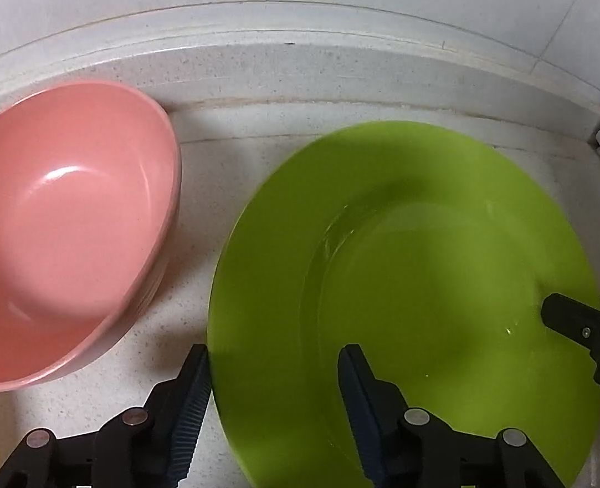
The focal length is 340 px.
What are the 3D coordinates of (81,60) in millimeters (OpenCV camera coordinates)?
(-117, -104, 138)

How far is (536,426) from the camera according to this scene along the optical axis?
117 mm

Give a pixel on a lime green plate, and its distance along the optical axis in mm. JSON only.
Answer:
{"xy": [401, 278], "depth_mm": 149}

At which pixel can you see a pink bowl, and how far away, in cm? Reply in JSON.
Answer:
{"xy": [41, 228], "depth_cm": 12.6}

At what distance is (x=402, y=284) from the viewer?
14.8 centimetres

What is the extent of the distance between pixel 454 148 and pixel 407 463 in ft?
0.52

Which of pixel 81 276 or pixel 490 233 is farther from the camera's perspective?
pixel 490 233

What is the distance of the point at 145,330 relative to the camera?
12.7cm

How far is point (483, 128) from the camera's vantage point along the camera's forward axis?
21.9 cm

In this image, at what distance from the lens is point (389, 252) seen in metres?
0.15

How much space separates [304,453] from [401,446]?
43mm

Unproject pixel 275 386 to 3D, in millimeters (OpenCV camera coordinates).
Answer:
(-8, 49, 109)

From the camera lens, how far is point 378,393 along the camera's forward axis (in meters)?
0.09

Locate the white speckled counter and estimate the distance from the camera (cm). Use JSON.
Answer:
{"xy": [191, 278], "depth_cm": 14.0}

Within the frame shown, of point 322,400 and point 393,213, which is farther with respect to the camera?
point 393,213

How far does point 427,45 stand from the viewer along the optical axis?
0.18 m

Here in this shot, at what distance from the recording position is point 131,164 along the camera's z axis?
0.13 m

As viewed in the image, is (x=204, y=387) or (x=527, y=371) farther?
(x=527, y=371)

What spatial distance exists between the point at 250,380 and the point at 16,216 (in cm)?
13.7

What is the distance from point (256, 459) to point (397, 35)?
0.727 ft
